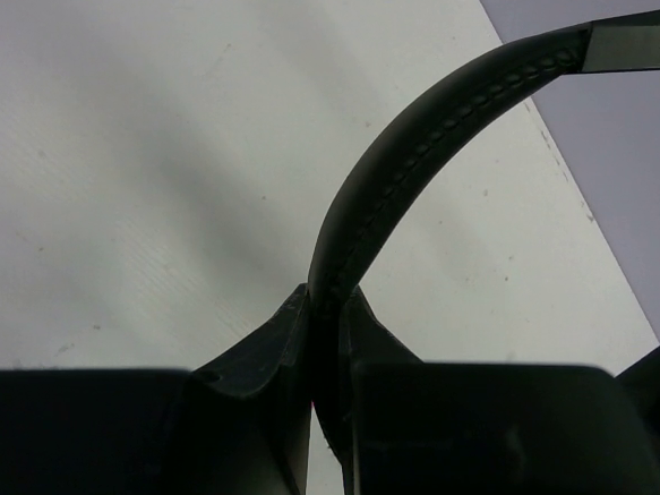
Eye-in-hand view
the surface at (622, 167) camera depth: 557 millimetres
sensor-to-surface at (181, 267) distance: 332 millimetres
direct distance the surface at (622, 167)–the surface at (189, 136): 534 millimetres
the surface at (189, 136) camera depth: 337 millimetres
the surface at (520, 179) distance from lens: 549 millimetres
